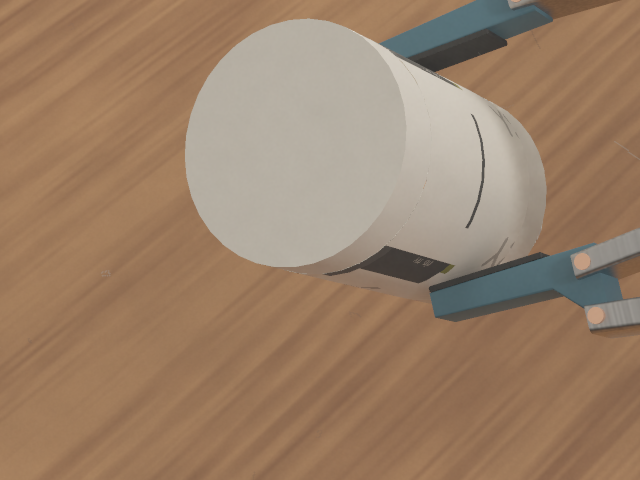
By what amount is the point at (567, 399) deeper than the point at (298, 173), in cm? Answer in a sentence.
Answer: The additional distance from the camera to the point at (567, 399), beyond the point at (298, 173), is 21.8 centimetres.
How far is the point at (298, 173) away from the bottle near (358, 164), in cm? Answer in a sentence.
Answer: Between the point at (298, 173) and the bottle near (358, 164), the distance is 1.7 centimetres.
what is distance of the point at (466, 312) to the camera
Measure in cm. Answer in a sentence.
Answer: The point at (466, 312) appears at a camera distance of 49.6 centimetres.
In terms of distance to the camera, which is greater: the point at (322, 205) or the point at (253, 384)? Answer in a sentence.
Answer: Seen from the camera, of the point at (322, 205) and the point at (253, 384) the further one is the point at (253, 384).
